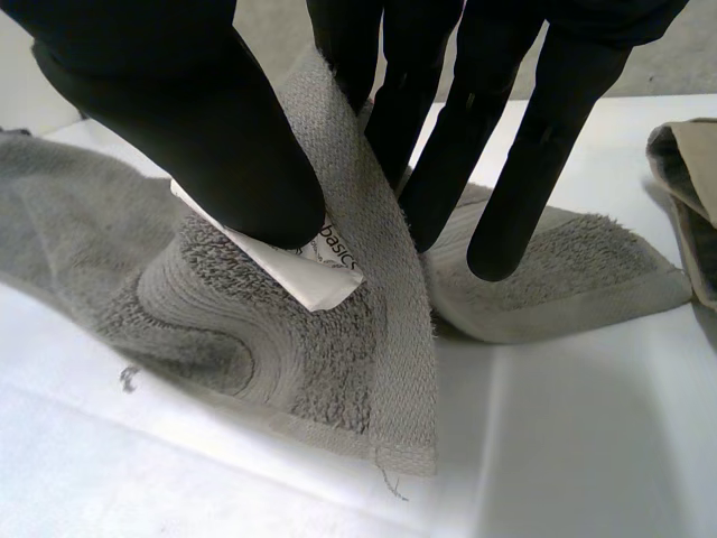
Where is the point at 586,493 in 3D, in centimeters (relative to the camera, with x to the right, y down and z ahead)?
(8.7, 8.6, 16.4)

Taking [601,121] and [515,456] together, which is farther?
[601,121]

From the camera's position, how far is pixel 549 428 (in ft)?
0.607

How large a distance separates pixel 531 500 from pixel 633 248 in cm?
15.2

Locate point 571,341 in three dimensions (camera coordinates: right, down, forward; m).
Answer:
(0.107, 0.037, 0.217)

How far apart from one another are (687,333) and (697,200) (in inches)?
3.63

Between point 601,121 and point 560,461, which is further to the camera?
point 601,121

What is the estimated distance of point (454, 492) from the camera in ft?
0.564

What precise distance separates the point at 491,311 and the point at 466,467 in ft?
0.273

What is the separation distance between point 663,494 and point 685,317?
95 millimetres

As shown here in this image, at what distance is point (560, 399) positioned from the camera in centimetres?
19.4

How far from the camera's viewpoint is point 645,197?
0.309m

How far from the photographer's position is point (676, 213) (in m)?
0.270

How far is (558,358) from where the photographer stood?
211 mm

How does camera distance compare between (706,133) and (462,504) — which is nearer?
(462,504)

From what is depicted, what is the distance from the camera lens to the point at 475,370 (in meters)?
0.213

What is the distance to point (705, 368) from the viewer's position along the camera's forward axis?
0.635ft
